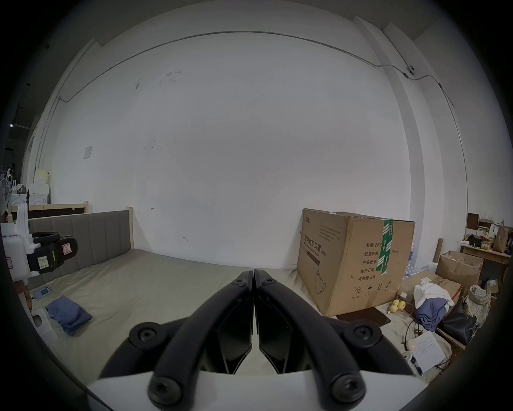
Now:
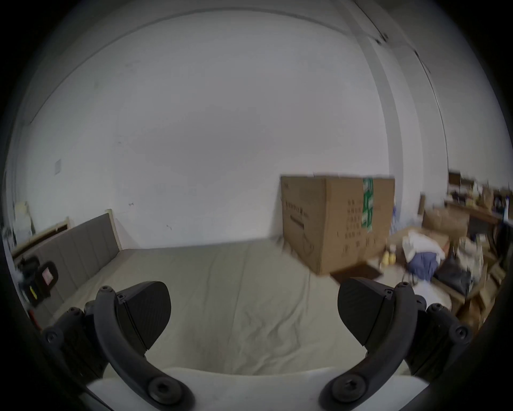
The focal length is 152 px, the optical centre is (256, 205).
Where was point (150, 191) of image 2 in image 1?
[174, 201]
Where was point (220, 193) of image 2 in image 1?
[241, 217]
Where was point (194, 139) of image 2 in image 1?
[225, 160]
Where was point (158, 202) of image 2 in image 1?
[179, 213]
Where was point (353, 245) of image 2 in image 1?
[365, 288]
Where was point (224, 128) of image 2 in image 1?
[256, 155]
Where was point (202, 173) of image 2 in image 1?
[227, 194]
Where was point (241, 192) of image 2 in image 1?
[262, 220]
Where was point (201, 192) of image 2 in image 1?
[223, 212]
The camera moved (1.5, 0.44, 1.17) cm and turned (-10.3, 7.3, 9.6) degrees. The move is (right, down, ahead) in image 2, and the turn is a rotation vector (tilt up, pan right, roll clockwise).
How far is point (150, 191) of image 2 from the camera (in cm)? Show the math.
In image 1: (174, 201)
Lens distortion: too large to triangulate
Depth by eye: about 100.9 cm
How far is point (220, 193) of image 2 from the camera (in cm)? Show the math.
In image 1: (241, 217)
Lens distortion: small
With the camera's turn undone = (241, 217) rotated by (10.3, -7.3, -9.6) degrees = (221, 194)
Shift in x = 221 - 220 = 1 px, too small to triangulate
Depth by eye: about 111.0 cm
